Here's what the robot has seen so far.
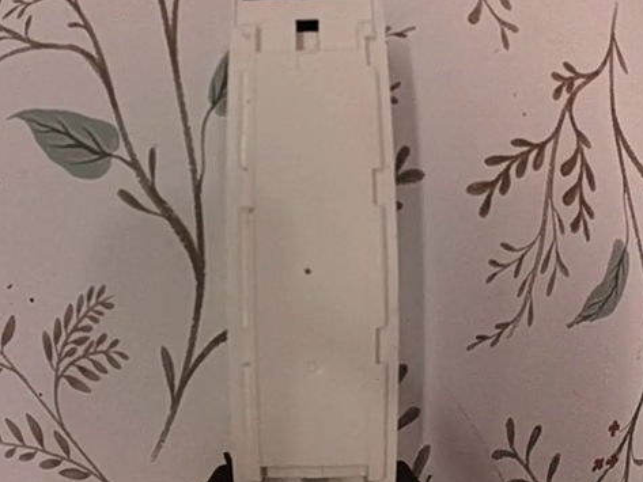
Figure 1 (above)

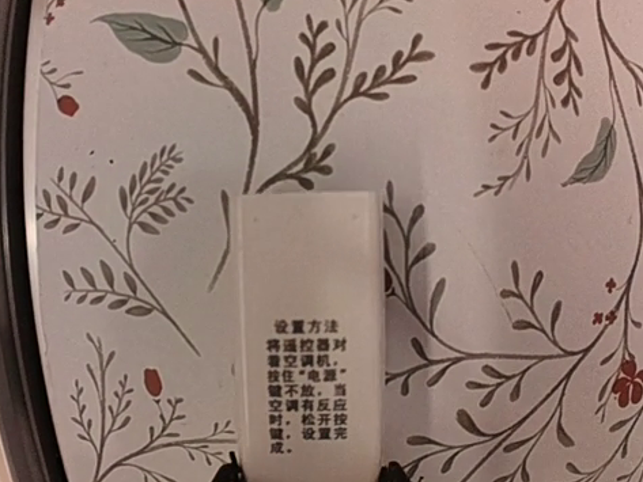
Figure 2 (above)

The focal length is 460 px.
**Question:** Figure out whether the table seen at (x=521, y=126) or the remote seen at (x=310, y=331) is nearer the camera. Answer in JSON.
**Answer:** {"value": "remote"}

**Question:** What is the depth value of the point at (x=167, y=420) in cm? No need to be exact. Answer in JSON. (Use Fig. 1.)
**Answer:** {"value_cm": 9}

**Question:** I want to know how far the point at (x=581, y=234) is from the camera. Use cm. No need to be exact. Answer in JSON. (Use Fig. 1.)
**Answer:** {"value_cm": 10}

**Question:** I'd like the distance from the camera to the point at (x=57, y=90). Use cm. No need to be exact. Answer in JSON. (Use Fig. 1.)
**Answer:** {"value_cm": 10}

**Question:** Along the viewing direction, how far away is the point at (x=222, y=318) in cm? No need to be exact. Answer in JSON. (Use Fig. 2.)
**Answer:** {"value_cm": 12}

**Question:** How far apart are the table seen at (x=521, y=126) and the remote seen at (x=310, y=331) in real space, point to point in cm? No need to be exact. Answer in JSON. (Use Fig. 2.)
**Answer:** {"value_cm": 8}

